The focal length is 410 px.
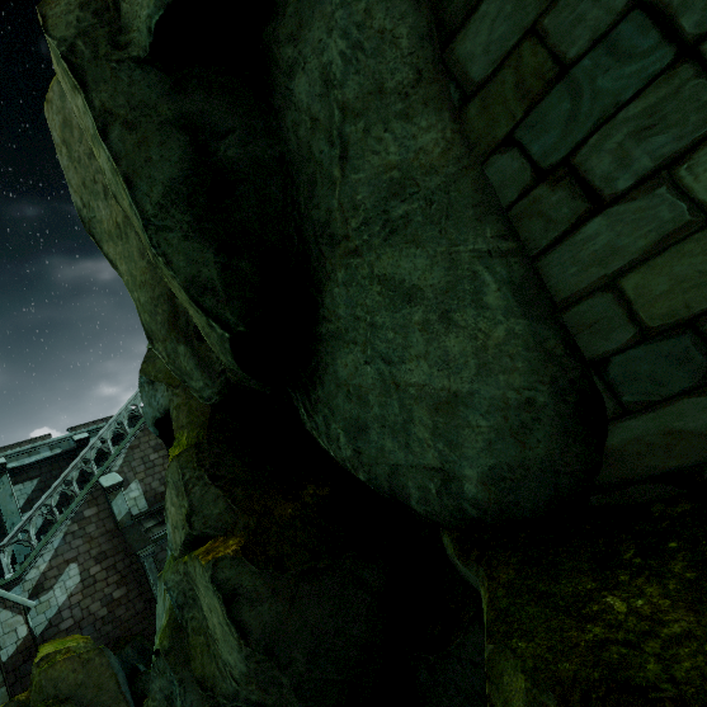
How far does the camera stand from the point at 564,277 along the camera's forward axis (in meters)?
2.88

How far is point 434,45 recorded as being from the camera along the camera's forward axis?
3161mm

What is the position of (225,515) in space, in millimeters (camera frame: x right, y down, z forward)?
(-1794, 2293, 5901)

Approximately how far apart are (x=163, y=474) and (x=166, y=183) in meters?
20.1

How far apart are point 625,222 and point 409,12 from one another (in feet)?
7.88

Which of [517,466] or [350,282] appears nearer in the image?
[517,466]

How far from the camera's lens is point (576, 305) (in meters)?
2.86

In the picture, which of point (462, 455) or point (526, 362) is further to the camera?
point (462, 455)

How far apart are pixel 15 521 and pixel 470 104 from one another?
24.3 m

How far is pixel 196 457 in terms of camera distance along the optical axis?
635 centimetres

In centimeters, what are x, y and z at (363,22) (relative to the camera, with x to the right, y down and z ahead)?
(9, -278, 334)

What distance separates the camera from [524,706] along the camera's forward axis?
206 cm

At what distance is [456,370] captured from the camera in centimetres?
335

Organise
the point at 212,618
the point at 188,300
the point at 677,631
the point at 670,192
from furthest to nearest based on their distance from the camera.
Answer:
1. the point at 212,618
2. the point at 188,300
3. the point at 670,192
4. the point at 677,631

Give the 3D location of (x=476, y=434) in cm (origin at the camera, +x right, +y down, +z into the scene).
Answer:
(102, 67, 332)

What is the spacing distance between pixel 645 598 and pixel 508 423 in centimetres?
133

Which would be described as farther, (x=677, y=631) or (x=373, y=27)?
(x=373, y=27)

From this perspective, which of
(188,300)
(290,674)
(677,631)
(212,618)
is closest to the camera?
(677,631)

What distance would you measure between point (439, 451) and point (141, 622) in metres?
20.3

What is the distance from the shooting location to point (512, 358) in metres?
3.10

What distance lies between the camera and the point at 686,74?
7.23 feet

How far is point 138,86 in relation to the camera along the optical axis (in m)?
4.18

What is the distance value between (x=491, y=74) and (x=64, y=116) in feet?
19.9
